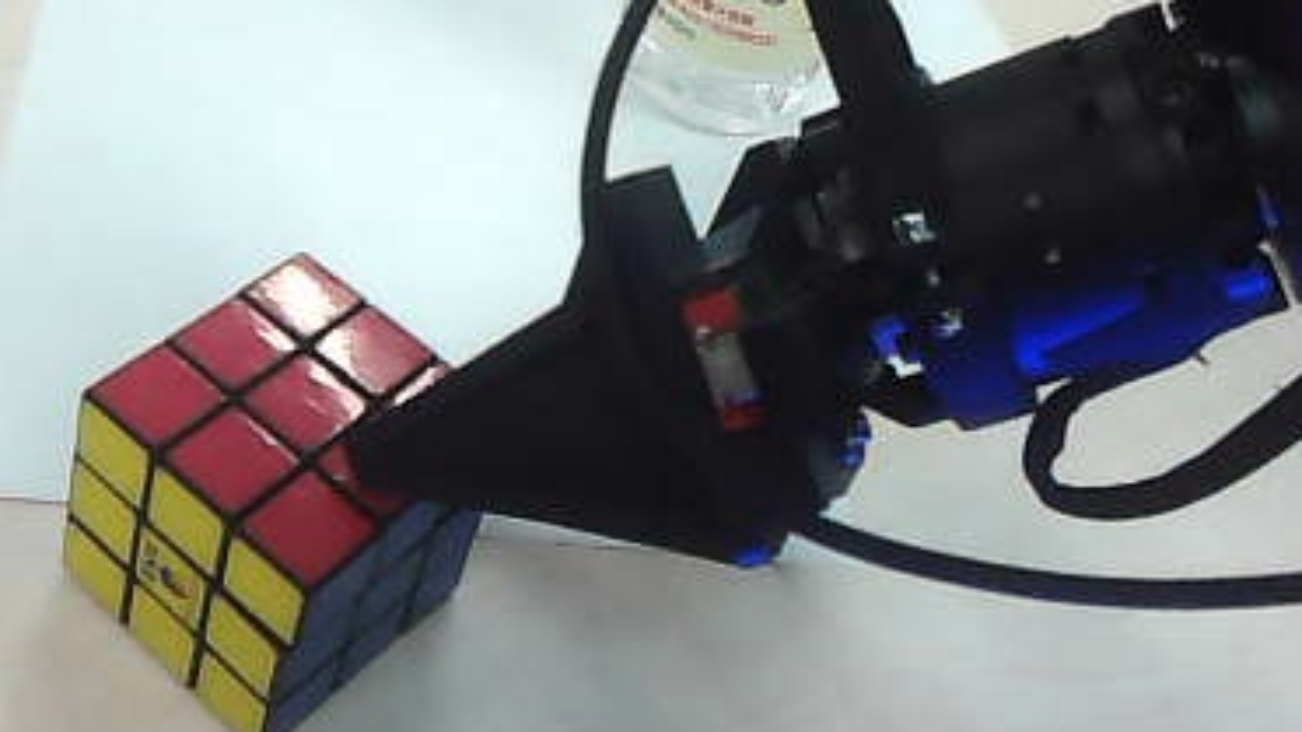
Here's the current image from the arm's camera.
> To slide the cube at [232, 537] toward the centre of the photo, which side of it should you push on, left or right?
left
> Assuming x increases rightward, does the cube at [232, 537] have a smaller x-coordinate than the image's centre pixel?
yes
